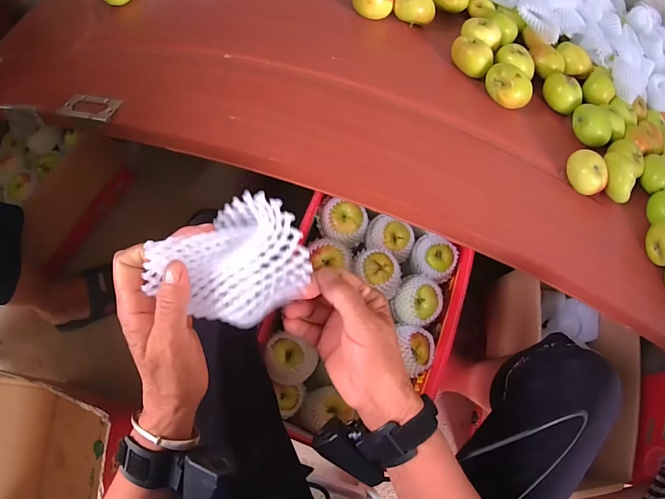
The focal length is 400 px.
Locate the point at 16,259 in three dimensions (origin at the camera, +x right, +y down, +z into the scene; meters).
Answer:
(-0.464, -0.001, 0.459)

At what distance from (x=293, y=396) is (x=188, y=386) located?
0.371 meters

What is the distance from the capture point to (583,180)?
0.455 metres

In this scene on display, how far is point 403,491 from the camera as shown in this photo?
277 mm

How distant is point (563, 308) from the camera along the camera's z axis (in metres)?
0.748

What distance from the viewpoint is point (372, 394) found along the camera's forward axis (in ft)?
0.898

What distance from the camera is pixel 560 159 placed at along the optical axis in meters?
0.501

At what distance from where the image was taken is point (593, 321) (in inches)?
27.88

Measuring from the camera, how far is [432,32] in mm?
569

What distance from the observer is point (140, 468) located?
22.8cm

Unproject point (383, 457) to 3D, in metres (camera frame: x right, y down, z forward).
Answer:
(0.045, 0.156, 0.275)

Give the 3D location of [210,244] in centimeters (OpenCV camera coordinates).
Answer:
(-7.8, -0.4, 24.9)

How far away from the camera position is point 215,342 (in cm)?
37.8

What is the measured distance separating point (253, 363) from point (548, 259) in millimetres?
372
